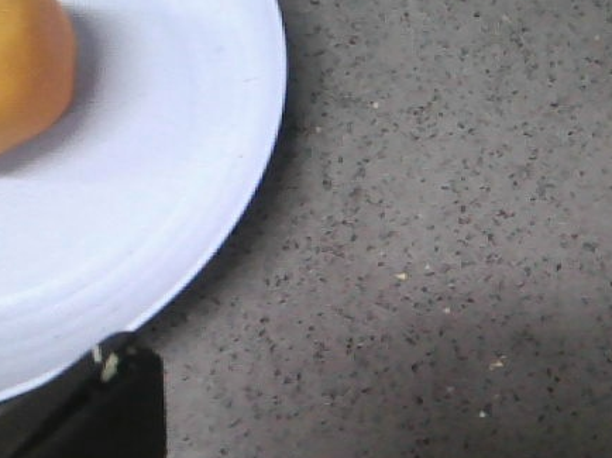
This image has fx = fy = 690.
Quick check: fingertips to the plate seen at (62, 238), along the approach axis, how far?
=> 132 millimeters.
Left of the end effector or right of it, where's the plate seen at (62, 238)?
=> Left.
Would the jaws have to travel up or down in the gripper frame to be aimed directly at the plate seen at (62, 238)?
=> Down.
